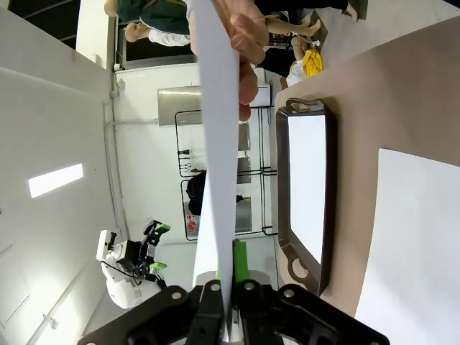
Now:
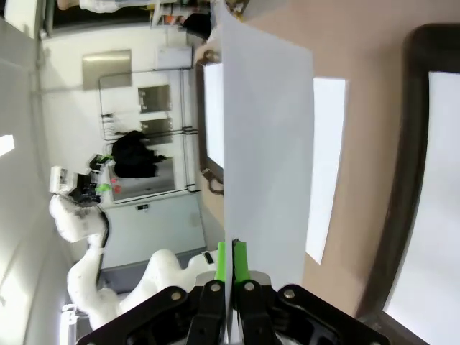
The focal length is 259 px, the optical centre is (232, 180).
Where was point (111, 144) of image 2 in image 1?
[187, 181]
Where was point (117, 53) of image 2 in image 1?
[194, 89]
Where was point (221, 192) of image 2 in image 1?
[304, 280]
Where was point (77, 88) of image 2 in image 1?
[152, 121]
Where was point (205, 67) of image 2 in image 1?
[288, 117]
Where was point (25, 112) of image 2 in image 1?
[98, 142]
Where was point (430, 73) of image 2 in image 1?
out of view
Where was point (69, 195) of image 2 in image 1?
[117, 262]
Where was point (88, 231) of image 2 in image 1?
[140, 299]
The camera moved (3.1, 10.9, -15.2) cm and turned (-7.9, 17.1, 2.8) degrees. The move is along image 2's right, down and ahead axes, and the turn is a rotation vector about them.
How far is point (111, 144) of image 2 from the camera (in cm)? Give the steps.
Match in image 1: (187, 181)
Lens distortion: too large to triangulate
Depth by eye ≈ 392.2 cm
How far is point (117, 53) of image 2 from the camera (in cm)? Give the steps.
Match in image 1: (194, 89)
Lens distortion: too large to triangulate
Depth by eye ≈ 350.4 cm
